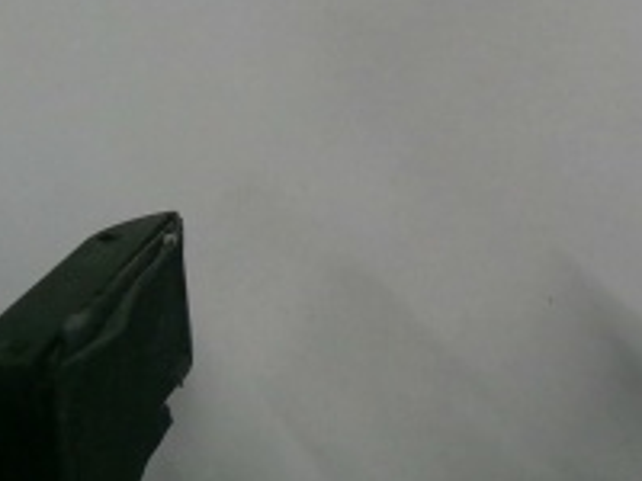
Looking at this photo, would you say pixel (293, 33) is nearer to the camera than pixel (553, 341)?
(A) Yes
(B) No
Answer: B
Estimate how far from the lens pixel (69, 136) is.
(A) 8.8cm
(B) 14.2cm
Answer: B
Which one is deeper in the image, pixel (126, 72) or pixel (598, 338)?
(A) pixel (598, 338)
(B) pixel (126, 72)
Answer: B
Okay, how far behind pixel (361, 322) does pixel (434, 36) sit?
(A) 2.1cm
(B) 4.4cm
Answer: A
